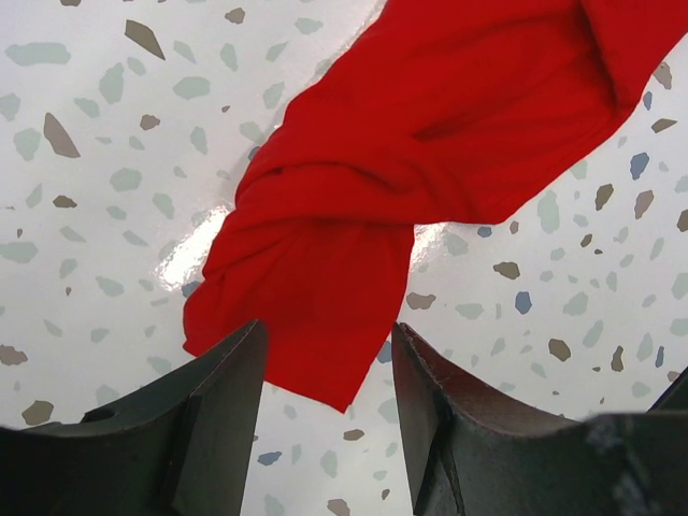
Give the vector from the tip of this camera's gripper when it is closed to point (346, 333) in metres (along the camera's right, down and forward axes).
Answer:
(0.005, 0.022, 0.121)

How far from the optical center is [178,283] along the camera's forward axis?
10.03 inches

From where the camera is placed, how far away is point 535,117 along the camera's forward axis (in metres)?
0.26

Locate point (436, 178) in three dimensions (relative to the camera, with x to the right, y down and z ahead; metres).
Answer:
(0.047, -0.045, 0.229)

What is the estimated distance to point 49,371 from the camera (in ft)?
0.83

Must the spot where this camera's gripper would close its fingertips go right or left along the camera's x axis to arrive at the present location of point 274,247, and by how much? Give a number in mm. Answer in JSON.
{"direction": "left", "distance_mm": 32}

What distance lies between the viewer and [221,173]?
0.25 metres

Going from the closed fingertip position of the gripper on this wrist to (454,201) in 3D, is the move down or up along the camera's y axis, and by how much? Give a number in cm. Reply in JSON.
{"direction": "up", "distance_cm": 5.9}

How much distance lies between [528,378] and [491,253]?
9.5cm

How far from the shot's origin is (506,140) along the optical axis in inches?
10.24

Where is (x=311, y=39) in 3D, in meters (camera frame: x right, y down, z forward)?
(-0.023, -0.131, 0.244)

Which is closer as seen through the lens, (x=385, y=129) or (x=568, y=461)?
(x=568, y=461)

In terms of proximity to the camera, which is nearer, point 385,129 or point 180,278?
point 385,129

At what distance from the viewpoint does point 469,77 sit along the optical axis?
23.2 cm

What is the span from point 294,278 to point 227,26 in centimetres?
15.0

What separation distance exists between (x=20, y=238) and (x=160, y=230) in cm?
7.8

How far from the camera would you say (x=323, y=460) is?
0.28 meters

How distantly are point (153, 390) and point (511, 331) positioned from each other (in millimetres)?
251

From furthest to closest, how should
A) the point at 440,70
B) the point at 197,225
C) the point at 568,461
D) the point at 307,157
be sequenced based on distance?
the point at 197,225, the point at 440,70, the point at 307,157, the point at 568,461

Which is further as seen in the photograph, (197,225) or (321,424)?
(321,424)

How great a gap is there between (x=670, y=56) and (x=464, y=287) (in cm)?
20.3

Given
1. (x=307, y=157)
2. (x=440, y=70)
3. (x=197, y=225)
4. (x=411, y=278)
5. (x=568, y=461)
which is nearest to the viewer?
(x=568, y=461)

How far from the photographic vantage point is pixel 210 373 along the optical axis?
9.5 centimetres

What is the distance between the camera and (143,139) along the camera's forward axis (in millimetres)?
241

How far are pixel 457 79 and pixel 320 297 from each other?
0.481 ft

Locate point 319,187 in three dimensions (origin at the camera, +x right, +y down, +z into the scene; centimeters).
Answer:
(-1.5, -3.5, 20.2)

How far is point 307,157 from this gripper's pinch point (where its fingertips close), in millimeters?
94
